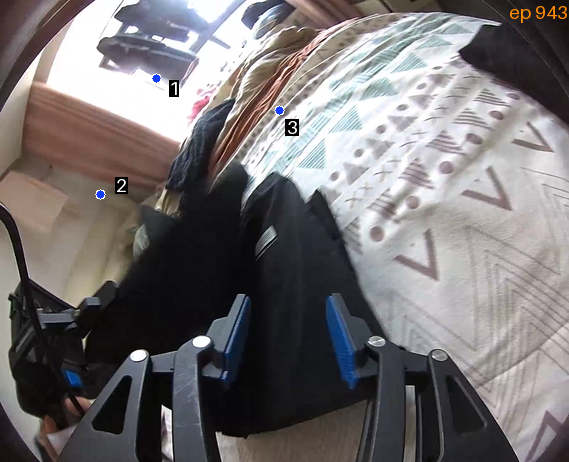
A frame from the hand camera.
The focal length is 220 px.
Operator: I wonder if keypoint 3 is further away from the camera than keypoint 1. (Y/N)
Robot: N
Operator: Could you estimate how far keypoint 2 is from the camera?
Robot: In camera coordinates, keypoint 2 has a depth of 56.1 inches.
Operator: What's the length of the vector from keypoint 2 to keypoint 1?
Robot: Keypoint 2 and keypoint 1 are 43.6 inches apart.
